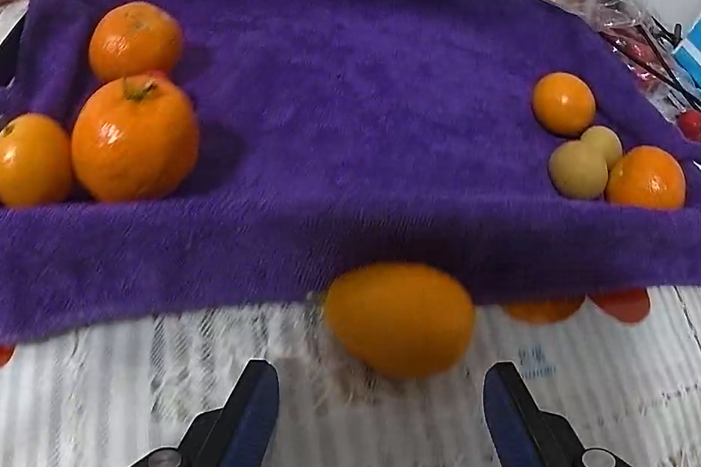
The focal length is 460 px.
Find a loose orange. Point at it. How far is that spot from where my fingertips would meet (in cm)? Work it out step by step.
Where the fingertips would meet: pixel (381, 374), depth ≈ 13.1 cm
Loose orange: pixel (399, 319), depth ≈ 11.7 cm
Ahead = object depth − fingertip depth = 11.7 − 13.1 = -1.4 cm
Right of the fingertips ≈ 0.5 cm
Down from the fingertips ≈ -1.8 cm
Distance = √(ahead² + right² + down²) = √((-1.4)² + 0.5² + (-1.8)²) = 2.3 cm
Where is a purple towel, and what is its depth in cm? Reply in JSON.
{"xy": [315, 95], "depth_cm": 19.8}
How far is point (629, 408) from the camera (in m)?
0.15
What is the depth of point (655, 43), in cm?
32.2
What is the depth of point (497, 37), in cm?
27.8
